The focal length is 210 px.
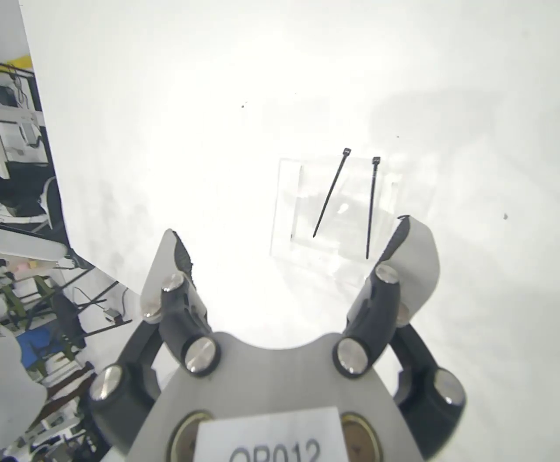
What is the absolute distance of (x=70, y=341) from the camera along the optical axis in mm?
1764

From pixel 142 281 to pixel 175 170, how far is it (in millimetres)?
263

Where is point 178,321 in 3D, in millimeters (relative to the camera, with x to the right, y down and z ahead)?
(-35, 34, 65)

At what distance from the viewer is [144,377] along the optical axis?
6.8 centimetres

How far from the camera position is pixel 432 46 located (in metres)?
0.137

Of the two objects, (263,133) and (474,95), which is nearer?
(474,95)

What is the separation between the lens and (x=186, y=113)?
24.8 centimetres

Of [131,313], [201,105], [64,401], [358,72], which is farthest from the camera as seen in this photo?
[64,401]

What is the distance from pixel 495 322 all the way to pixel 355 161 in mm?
168

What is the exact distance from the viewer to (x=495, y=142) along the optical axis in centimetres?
13.4

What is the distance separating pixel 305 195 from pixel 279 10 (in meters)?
0.165

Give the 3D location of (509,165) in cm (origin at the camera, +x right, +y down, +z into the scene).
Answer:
(15.2, -3.7, 13.4)

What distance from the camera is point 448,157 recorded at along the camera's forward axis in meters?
0.147

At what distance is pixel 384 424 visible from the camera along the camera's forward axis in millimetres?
44

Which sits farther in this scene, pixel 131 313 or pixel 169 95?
pixel 131 313

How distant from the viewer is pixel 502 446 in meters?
0.167

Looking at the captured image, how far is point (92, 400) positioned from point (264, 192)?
19.0cm

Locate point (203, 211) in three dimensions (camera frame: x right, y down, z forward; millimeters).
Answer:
(-112, -11, 273)

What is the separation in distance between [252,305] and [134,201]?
280 millimetres

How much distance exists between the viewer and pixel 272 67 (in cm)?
18.8

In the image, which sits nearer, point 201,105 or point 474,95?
point 474,95

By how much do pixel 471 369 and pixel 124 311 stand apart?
2.938 meters

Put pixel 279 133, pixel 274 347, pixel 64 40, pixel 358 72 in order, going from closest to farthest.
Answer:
pixel 358 72 → pixel 279 133 → pixel 274 347 → pixel 64 40
